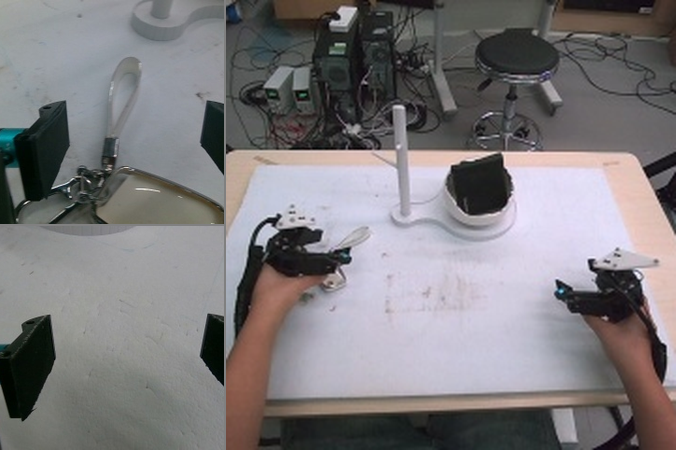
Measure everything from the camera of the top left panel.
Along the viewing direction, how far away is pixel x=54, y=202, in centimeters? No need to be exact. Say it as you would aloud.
Twelve centimetres
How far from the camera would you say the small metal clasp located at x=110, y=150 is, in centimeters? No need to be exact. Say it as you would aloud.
Twelve centimetres
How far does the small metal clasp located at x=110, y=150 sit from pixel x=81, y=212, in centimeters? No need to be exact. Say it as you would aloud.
Four centimetres
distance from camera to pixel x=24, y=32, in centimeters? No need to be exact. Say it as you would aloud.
Twenty-one centimetres
